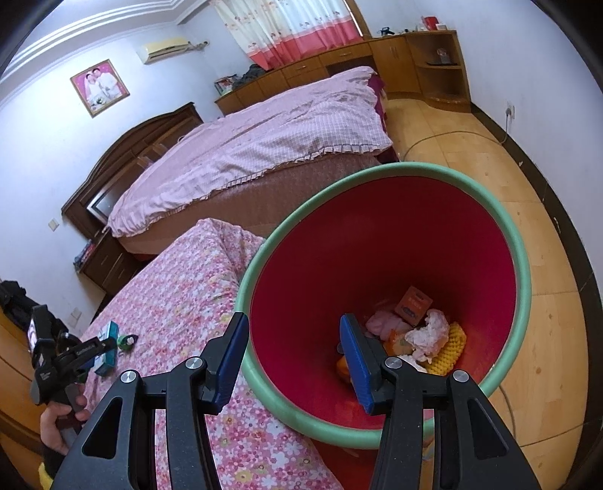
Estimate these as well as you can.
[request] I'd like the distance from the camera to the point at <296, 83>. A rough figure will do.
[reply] It's about 231 centimetres away.
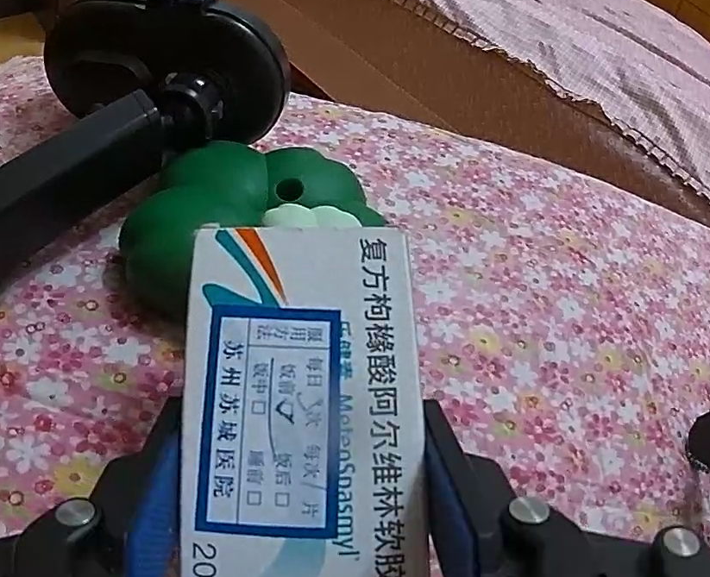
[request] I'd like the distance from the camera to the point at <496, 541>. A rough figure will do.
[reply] It's about 8 centimetres away.
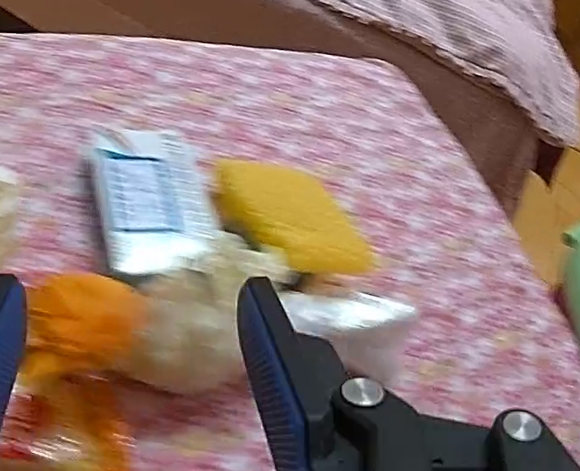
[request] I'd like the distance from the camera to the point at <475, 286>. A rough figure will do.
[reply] It's about 31 centimetres away.
